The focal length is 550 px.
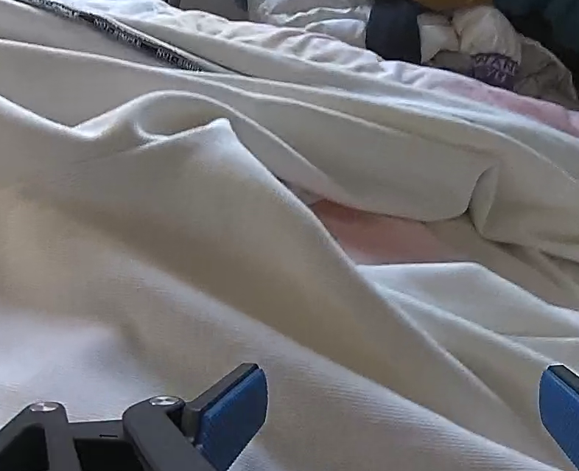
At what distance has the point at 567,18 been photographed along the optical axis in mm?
1524

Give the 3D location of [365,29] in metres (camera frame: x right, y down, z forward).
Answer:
(0.143, -0.423, 1.071)

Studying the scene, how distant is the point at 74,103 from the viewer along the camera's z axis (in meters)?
0.274

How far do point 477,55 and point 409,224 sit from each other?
0.877m

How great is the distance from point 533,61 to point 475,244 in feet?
3.111

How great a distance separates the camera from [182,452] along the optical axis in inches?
3.30

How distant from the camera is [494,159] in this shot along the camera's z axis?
379 mm

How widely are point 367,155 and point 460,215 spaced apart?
96mm

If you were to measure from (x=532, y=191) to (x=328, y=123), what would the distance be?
0.554 ft

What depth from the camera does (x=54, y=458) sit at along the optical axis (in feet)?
0.268

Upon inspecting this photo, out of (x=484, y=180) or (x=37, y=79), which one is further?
(x=484, y=180)

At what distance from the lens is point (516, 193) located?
0.385 meters

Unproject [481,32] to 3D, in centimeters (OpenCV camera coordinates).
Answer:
(39.9, -44.5, 107.9)

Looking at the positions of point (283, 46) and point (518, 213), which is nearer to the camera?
point (518, 213)

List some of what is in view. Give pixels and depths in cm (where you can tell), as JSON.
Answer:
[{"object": "white garment", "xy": [104, 185]}, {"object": "bed", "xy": [392, 230], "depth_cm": 35.5}]

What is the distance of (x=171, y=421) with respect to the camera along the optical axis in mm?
95

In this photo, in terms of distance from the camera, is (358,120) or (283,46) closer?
(358,120)

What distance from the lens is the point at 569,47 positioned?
1572 millimetres
